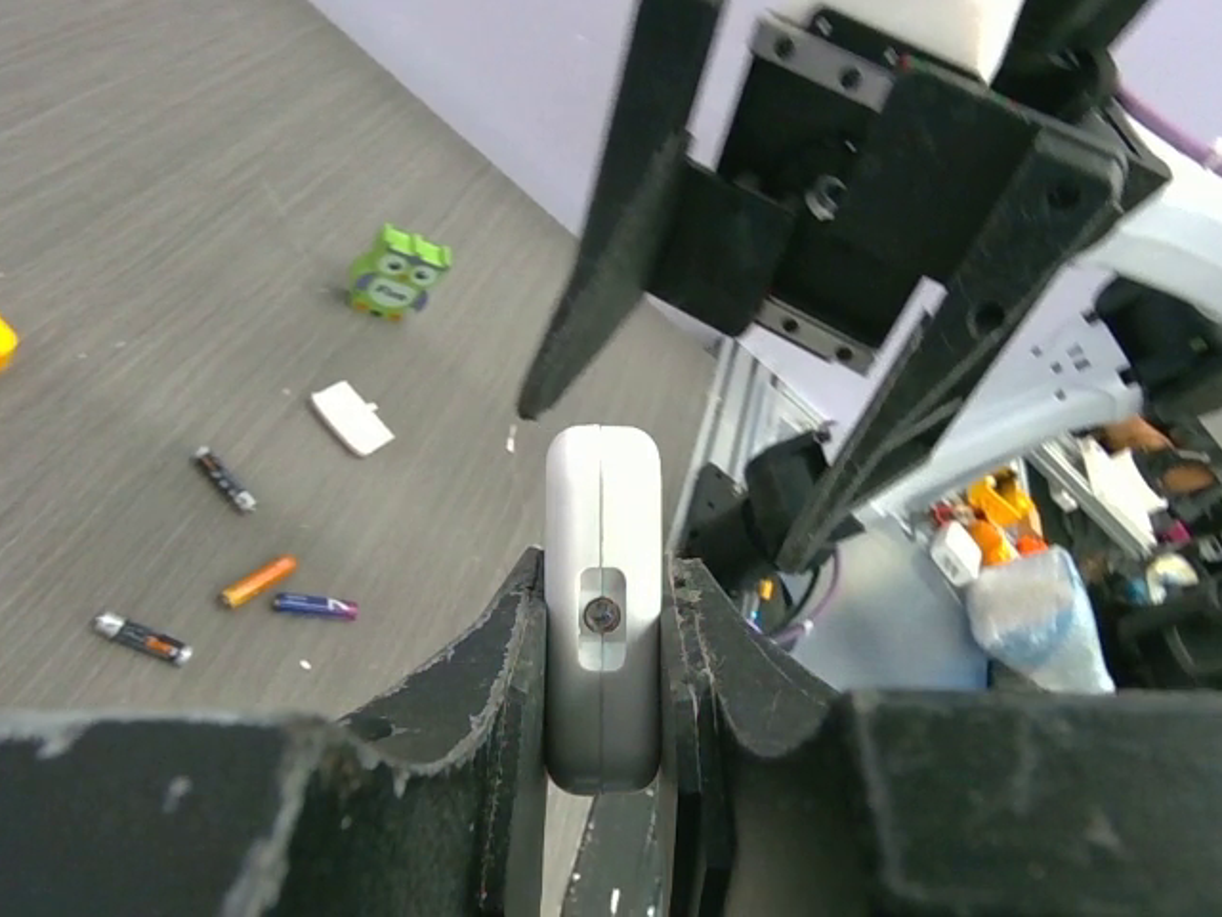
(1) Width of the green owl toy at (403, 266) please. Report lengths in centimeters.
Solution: 4.9
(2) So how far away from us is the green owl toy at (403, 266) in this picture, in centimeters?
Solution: 55.3
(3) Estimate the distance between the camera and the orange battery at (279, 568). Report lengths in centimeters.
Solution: 44.1
